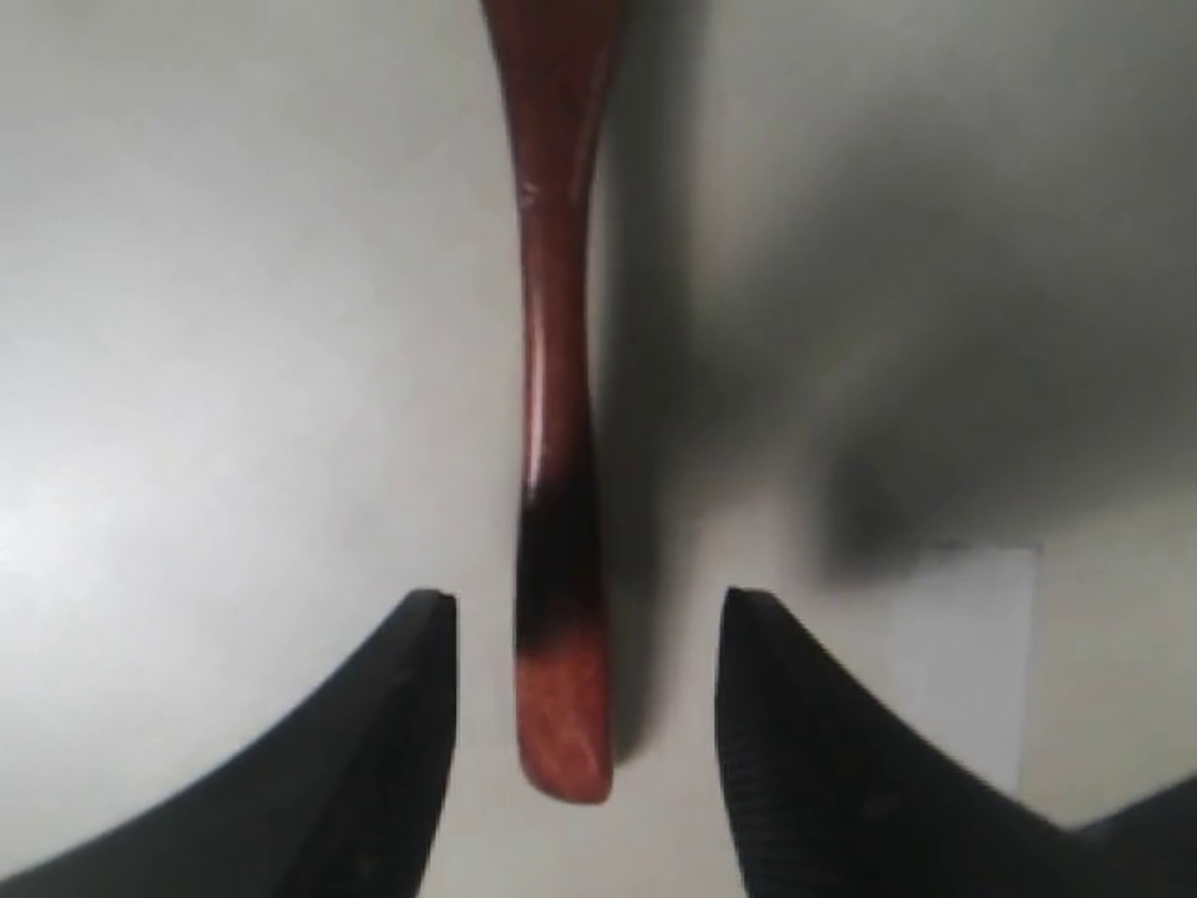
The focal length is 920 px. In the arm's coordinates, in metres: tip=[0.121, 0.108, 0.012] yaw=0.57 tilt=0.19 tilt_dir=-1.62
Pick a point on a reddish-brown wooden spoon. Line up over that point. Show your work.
Reddish-brown wooden spoon: pixel (554, 45)
Going straight down, the gripper lands at: (598, 616)
Error right in the picture ≈ -0.007 m
Error up in the picture ≈ 0.072 m
Picture right, in the arm's axes = (cos(yaw), sin(yaw)) = (cos(0.57), sin(0.57)) = (0.842, 0.540)
Picture up, in the arm's axes = (-sin(yaw), cos(yaw)) = (-0.540, 0.842)
Move = error right × picture right + error up × picture up = -0.007 × (0.842, 0.540) + 0.072 × (-0.540, 0.842) = (-0.045, 0.057) m
Goal = tip + move = (0.121, 0.108) + (-0.045, 0.057) = (0.076, 0.165) m
Distance to move = √((-0.045)² + 0.057²) = 0.073 m
Lined up before moving (within 0.02 m)? 0.073 ≥ 0.02, so no
